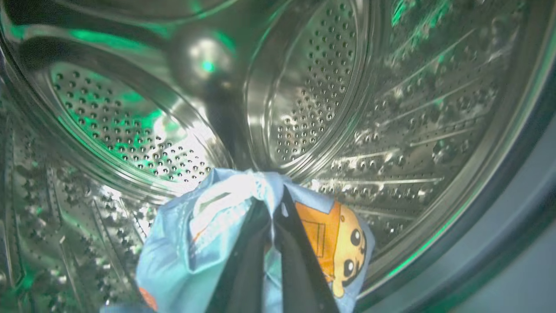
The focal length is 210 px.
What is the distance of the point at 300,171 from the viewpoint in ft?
1.202

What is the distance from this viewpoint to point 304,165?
14.35 inches

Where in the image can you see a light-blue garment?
(190, 251)

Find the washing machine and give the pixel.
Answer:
[321,91]
